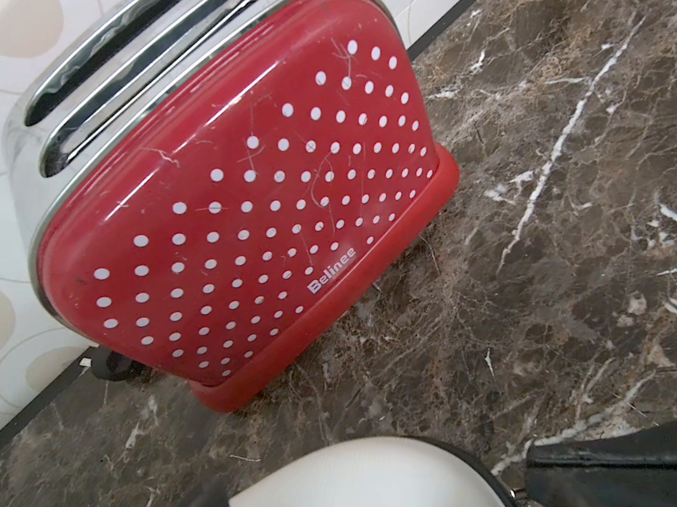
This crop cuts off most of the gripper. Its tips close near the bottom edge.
gripper approach offset of the red dotted toaster near (242, 214):
14.9 cm
the red dotted toaster near (242, 214) L/R of the fingertips:
left
gripper-frame up/down to the red dotted toaster near (242, 214):
up: 1.5 cm
